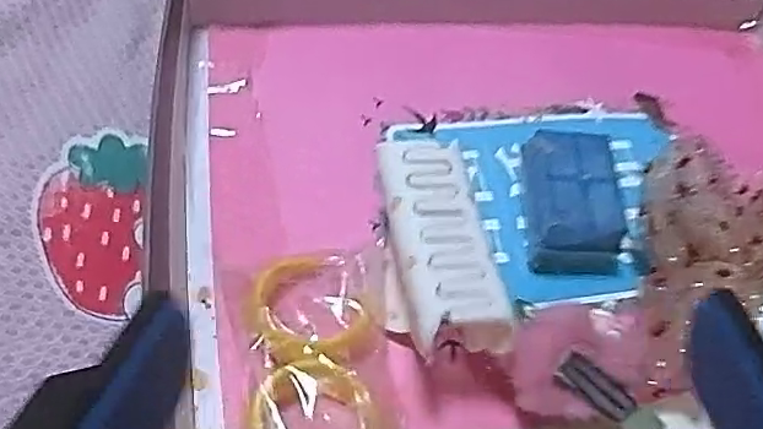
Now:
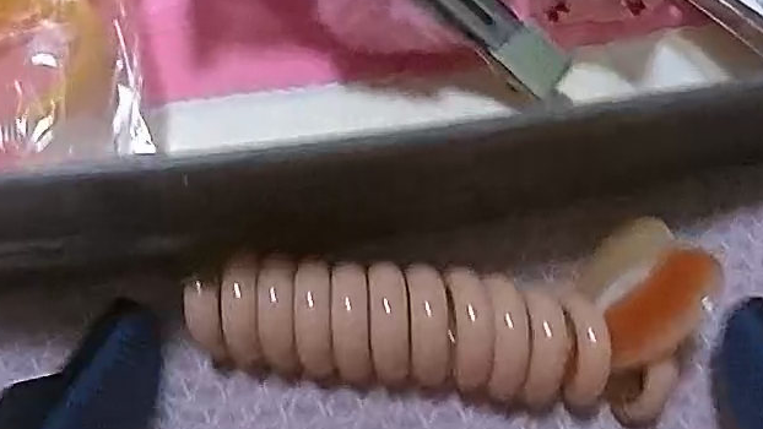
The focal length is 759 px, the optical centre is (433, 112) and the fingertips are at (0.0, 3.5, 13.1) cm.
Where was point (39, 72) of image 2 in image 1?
out of view
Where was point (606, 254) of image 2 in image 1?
out of view
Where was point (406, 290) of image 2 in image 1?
out of view
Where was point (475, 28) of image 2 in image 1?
[612, 412]
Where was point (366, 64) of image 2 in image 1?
[538, 421]
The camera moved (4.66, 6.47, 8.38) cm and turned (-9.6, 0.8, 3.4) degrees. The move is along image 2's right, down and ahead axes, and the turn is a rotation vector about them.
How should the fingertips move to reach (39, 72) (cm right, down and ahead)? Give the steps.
In image 1: out of view, so can't triangulate
Depth by eye ≈ 12.3 cm
Right of the camera ≈ -7.1 cm
Down from the camera ≈ -0.7 cm
Offset = (right, down, depth) - fingertips = (-7.1, -0.7, 12.3) - (0.0, 3.5, 13.1) = (-7.1, -4.2, -0.8) cm
Would the fingertips close on that exact spot? no
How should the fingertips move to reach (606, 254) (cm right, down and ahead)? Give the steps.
In image 1: out of view, so can't triangulate
Depth by eye ≈ 12.3 cm
Right of the camera = (x - centre x) * depth / focal length = (606 - 433) * 12.3 / 759 = 2.8 cm
Down from the camera = (y - centre y) * depth / focal length = (254 - 112) * 12.3 / 759 = 2.3 cm
Offset = (right, down, depth) - fingertips = (2.8, 2.3, 12.3) - (0.0, 3.5, 13.1) = (2.8, -1.2, -0.8) cm
Would the fingertips close on that exact spot? maybe
